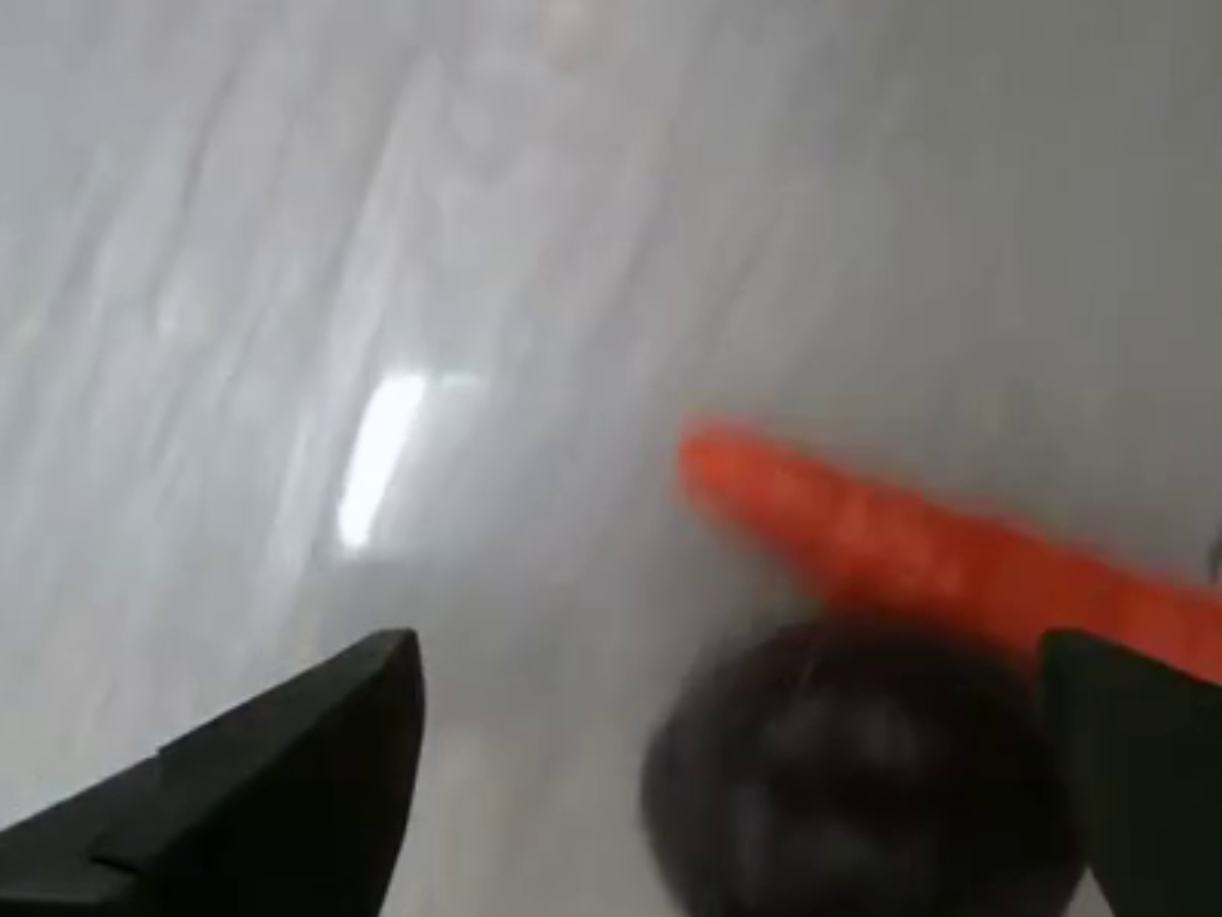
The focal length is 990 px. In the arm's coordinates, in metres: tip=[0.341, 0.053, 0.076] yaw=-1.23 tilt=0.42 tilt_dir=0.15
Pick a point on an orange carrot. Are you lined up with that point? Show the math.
Orange carrot: pixel (890, 554)
Spot straight below the gripper: (654, 632)
Offset right in the image ≈ 0.044 m
Offset up in the image ≈ 0.015 m
Image right, in the arm's axes = (cos(yaw), sin(yaw)) = (cos(-1.23), sin(-1.23)) = (0.334, -0.942)
Image up, in the arm's axes = (-sin(yaw), cos(yaw)) = (0.942, 0.334)
Move = offset right × image right + offset up × image up = 0.044 × (0.334, -0.942) + 0.015 × (0.942, 0.334) = (0.029, -0.036) m
Goal = tip + move = (0.341, 0.053) + (0.029, -0.036) = (0.370, 0.017) m
Length of the move = √(0.029² + (-0.036)²) = 0.046 m
Lined up (within 0.02 m)? 0.046 ≥ 0.02, so no
